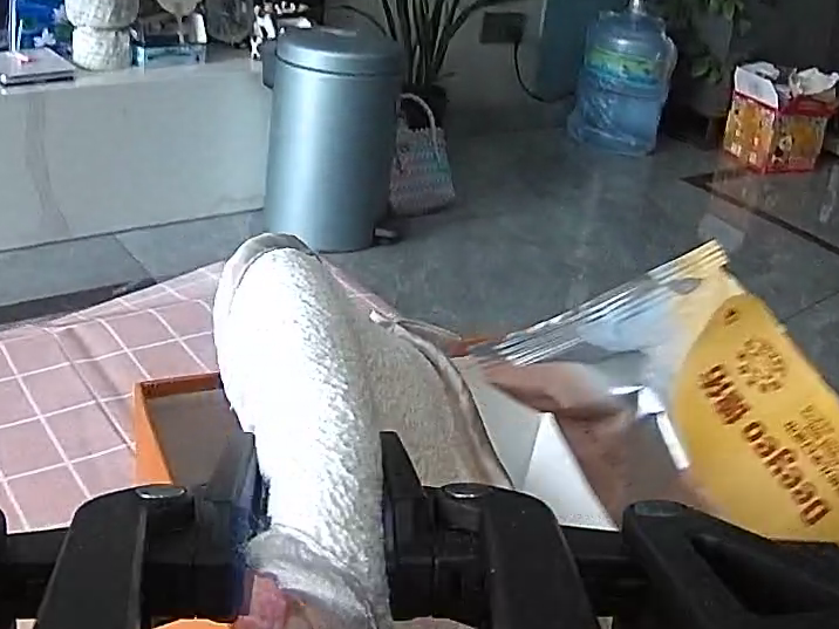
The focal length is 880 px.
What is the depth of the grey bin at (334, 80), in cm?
167.3
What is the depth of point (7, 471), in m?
0.432
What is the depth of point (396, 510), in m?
0.104
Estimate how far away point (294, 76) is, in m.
1.585
